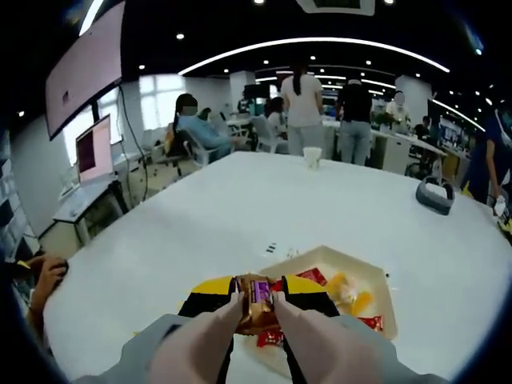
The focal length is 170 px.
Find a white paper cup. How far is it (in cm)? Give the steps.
Position in the image: (312, 152)
Edge pixels: (312, 147), (312, 169)
Span in the image = 169 - 147 = 22 px
Real span ≈ 8.5 cm
Depth = focal length × real span / span in the image = 170 × 8.5 / 22 = 65.7 cm
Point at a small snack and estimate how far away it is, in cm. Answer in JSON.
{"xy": [258, 318], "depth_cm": 8.3}
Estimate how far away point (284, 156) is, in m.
0.81
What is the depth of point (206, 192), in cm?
53.4
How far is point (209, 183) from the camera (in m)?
0.60
